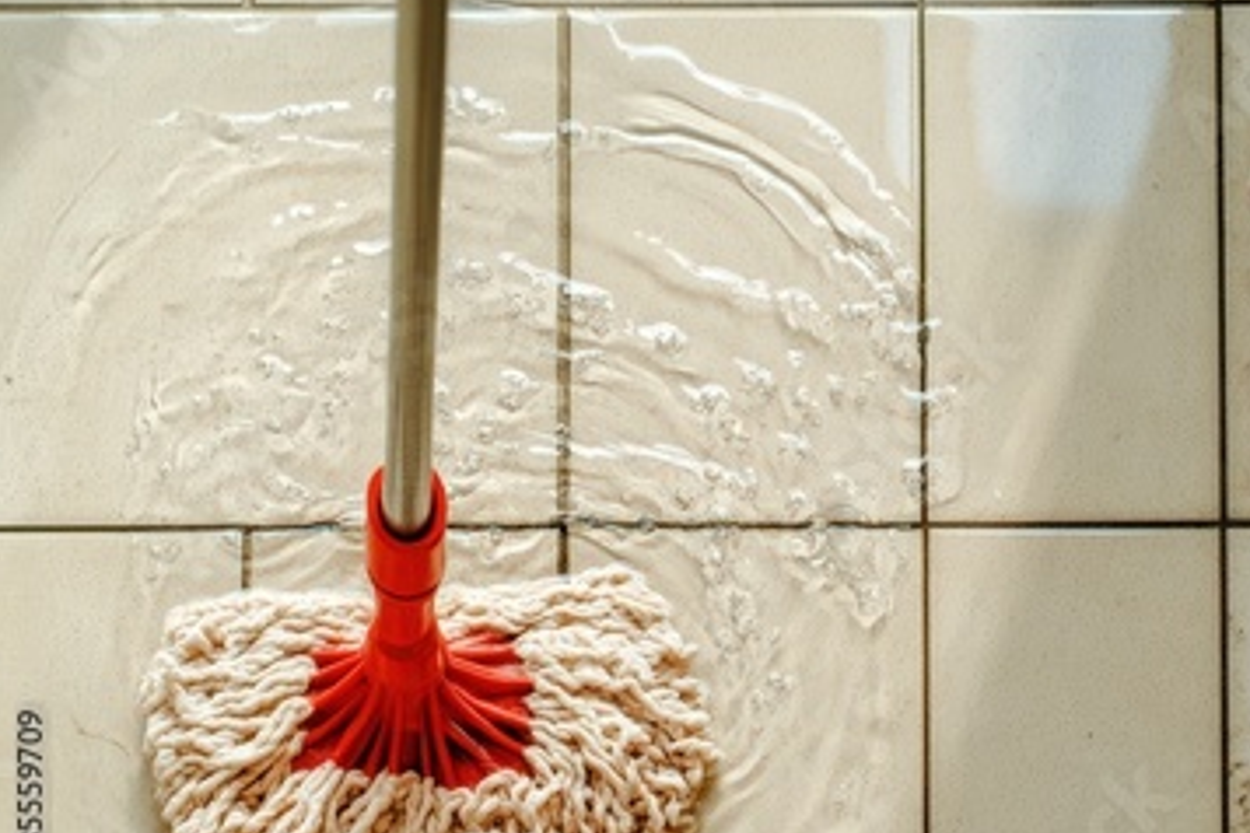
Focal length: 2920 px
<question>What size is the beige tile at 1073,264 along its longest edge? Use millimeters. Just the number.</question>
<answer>261</answer>
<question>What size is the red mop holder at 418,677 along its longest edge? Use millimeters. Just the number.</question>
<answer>158</answer>
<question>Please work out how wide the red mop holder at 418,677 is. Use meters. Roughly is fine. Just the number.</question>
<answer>0.10</answer>
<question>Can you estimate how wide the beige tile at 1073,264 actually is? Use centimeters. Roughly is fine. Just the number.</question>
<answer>14</answer>
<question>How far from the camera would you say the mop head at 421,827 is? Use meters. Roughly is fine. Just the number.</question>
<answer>1.45</answer>
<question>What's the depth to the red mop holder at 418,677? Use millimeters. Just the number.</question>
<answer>1433</answer>
